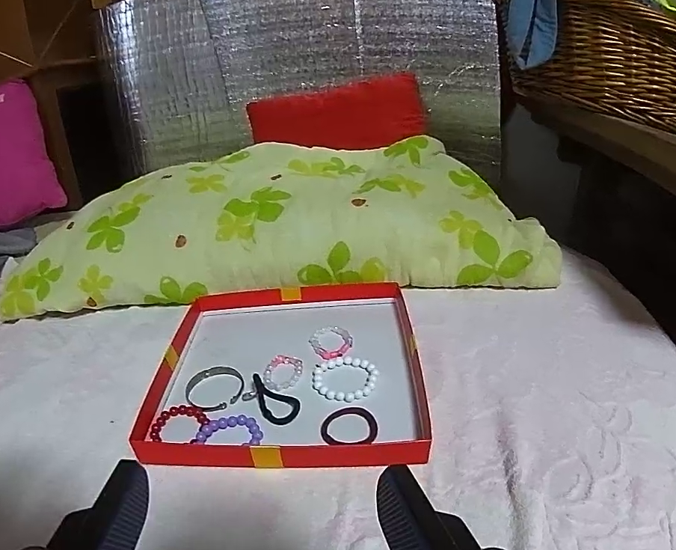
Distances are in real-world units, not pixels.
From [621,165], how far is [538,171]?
24.3 cm

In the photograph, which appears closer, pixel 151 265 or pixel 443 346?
pixel 443 346

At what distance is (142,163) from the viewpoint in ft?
3.88

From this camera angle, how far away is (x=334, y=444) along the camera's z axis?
14.87 inches

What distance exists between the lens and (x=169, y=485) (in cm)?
34.5

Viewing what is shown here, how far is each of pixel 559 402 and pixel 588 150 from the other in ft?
2.90

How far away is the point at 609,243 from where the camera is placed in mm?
1136

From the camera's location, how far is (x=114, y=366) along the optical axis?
508mm

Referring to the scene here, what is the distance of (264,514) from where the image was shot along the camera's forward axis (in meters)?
0.32

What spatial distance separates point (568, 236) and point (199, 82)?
104.8cm

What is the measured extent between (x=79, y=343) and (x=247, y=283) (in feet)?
0.83

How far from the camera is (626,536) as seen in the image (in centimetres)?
27.7

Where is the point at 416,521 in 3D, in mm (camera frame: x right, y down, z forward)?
(20, 54, 92)

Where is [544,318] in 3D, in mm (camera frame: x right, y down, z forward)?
(274, 47, 561)

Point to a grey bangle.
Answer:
(214,386)

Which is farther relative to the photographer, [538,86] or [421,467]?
[538,86]

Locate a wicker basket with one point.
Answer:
(617, 53)

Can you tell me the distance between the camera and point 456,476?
0.35 m

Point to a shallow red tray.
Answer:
(281, 455)

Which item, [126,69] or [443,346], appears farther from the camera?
[126,69]
